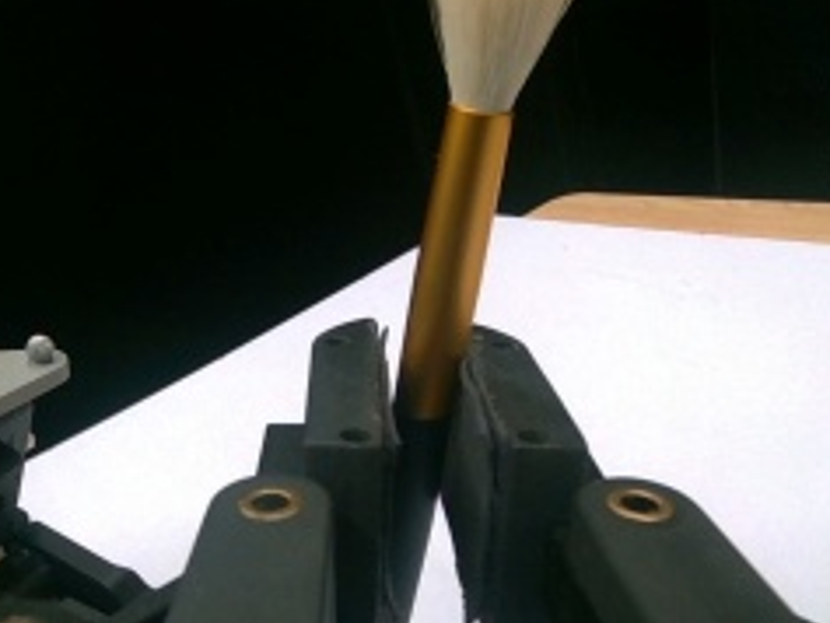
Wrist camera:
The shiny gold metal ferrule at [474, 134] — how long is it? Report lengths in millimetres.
About 38 mm
